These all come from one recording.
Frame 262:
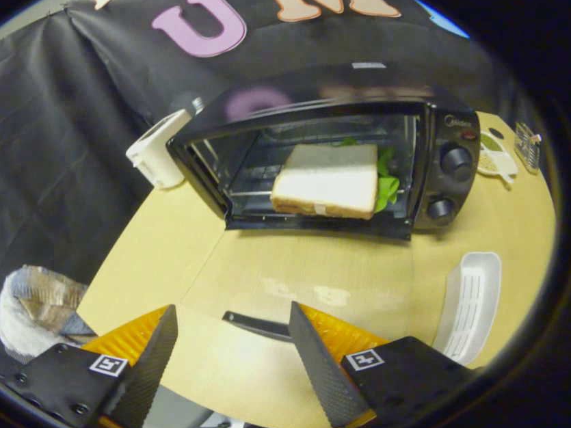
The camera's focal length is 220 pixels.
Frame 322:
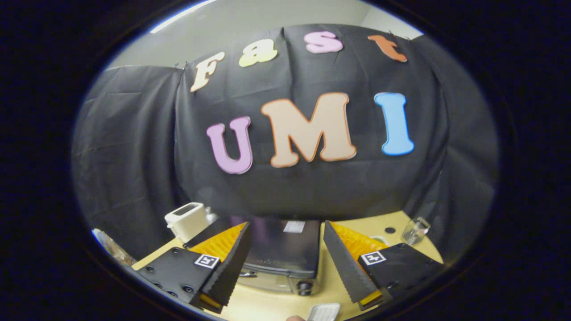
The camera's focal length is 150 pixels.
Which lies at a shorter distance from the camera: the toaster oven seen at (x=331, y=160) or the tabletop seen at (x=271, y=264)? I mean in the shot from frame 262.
the toaster oven

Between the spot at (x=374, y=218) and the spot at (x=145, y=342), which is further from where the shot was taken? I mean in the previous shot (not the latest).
the spot at (x=374, y=218)

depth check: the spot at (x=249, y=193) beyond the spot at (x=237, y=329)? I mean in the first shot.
yes

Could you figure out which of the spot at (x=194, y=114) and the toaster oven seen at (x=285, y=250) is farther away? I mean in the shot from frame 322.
the spot at (x=194, y=114)

